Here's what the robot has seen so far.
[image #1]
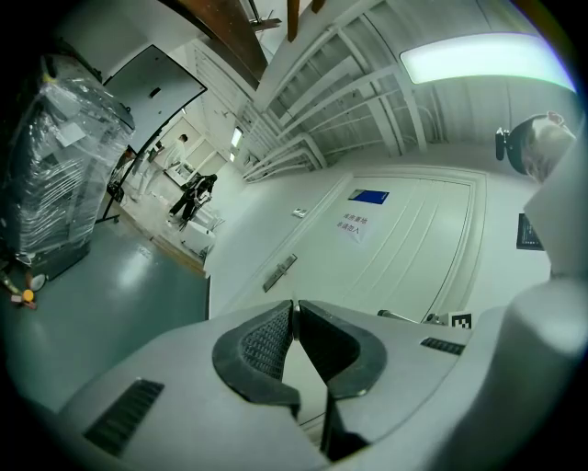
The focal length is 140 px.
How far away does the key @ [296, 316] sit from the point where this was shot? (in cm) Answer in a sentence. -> The camera depth at the key @ [296, 316] is 10 cm.
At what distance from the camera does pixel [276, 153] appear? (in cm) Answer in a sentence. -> Seen from the camera, pixel [276, 153] lies at a depth of 224 cm.
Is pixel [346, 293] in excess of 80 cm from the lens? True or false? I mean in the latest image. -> False.
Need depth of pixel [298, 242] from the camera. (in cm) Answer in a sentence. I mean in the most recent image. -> Pixel [298, 242] lies at roughly 108 cm from the camera.
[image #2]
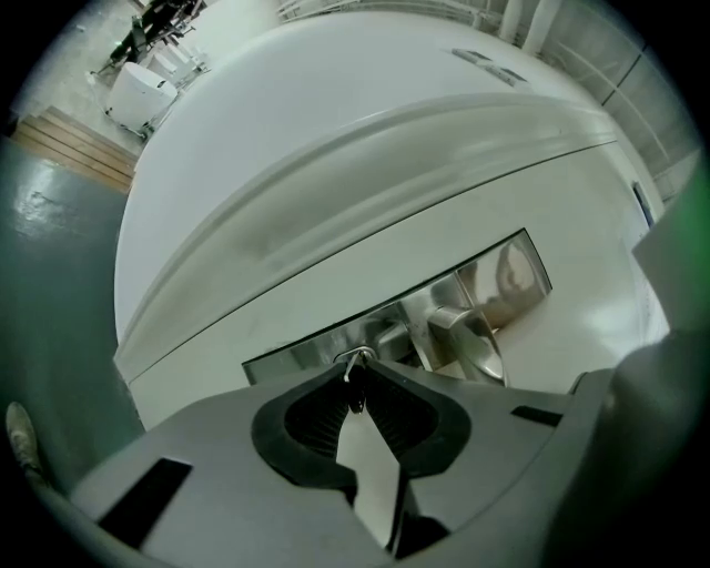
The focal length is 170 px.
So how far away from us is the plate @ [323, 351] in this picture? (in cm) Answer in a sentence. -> The photo places the plate @ [323, 351] at a depth of 14 cm.
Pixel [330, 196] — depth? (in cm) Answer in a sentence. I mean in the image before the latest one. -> Seen from the camera, pixel [330, 196] lies at a depth of 117 cm.
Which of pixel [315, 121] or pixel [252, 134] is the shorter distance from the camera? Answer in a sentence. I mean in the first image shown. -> Of pixel [315, 121] and pixel [252, 134], the shallower in depth is pixel [315, 121].
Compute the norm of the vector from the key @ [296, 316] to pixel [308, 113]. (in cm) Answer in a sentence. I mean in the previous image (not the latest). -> Pixel [308, 113] lies at a distance from the key @ [296, 316] of about 167 cm.
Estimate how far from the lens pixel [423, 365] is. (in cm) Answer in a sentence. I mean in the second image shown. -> The distance between the lens and pixel [423, 365] is 12 cm.
